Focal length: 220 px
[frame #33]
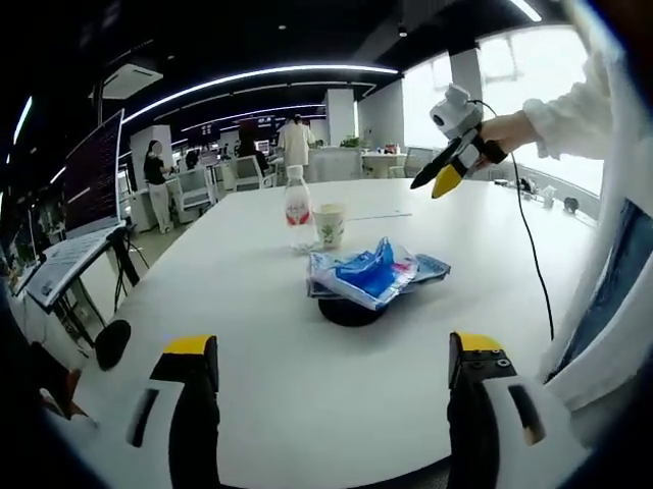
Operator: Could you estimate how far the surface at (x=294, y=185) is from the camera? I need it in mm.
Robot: 391 millimetres
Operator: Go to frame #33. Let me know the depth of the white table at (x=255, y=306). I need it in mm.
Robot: 302 millimetres
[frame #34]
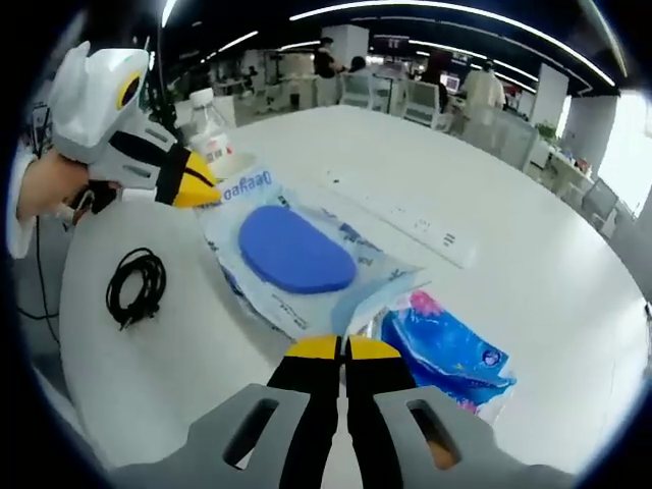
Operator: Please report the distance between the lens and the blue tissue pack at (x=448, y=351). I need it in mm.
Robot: 143 millimetres
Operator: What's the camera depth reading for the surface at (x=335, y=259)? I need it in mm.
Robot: 169 millimetres
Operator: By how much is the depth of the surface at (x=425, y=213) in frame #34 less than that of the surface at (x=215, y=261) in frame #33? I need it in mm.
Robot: 125 millimetres
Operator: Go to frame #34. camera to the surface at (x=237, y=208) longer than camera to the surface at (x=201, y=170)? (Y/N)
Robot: Y
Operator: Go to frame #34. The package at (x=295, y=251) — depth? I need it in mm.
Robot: 167 millimetres
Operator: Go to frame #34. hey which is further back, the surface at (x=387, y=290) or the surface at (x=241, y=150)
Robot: the surface at (x=241, y=150)
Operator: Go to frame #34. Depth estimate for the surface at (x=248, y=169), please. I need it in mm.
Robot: 208 millimetres
